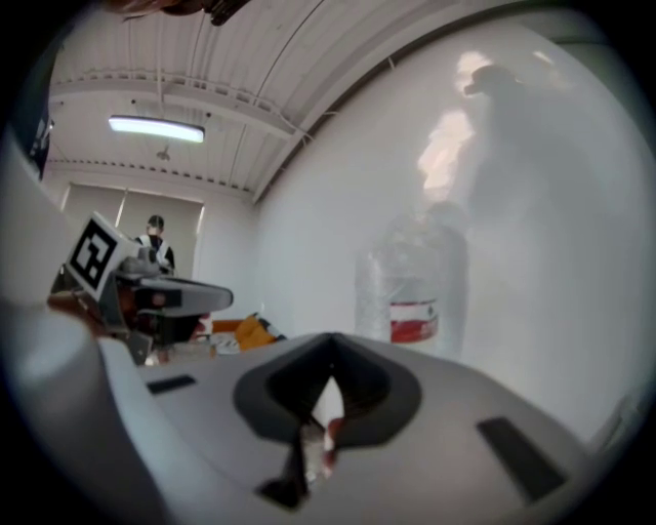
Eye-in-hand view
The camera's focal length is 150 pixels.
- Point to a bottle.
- (415, 282)
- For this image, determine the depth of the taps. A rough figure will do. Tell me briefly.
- I'd need a view that shows the taps, and this one doesn't.
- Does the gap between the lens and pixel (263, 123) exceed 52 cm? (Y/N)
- Y
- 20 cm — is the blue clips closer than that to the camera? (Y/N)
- The camera can't see the blue clips from here.
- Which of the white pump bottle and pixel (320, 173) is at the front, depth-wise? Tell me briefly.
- There isn't a white pump bottle in this view.
